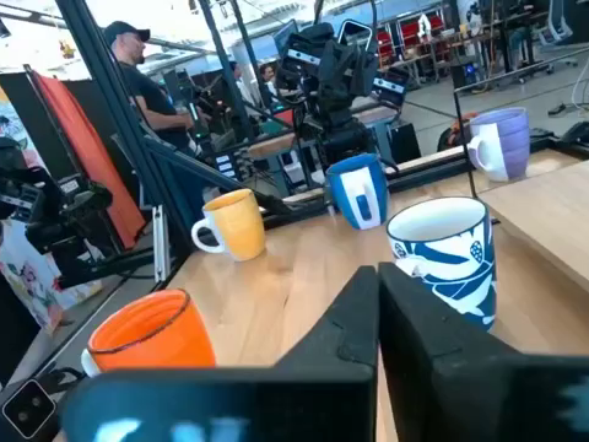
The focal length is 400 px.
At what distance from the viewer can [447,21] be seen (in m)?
4.05

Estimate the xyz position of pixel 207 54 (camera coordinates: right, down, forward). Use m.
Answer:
(-0.813, -1.584, 3.881)

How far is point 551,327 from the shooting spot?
309 mm

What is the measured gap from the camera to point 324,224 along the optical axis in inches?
27.79

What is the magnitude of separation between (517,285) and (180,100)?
296.9cm

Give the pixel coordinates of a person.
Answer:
(136, 74)

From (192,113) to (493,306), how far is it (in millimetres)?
2893

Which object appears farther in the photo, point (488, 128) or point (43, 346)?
point (43, 346)

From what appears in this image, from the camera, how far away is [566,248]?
0.32 m

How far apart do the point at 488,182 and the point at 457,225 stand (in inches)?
13.85

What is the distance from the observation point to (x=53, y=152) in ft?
11.59

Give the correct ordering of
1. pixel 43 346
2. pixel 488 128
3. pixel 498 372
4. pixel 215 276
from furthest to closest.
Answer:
pixel 43 346
pixel 215 276
pixel 488 128
pixel 498 372

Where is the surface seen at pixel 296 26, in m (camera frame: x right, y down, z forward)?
(0.004, -0.272, 0.558)

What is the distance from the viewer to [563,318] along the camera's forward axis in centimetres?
31.2

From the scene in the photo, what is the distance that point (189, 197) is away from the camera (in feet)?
2.65

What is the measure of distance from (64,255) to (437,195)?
2.391ft

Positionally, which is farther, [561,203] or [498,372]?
[561,203]

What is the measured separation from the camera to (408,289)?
8.8 centimetres
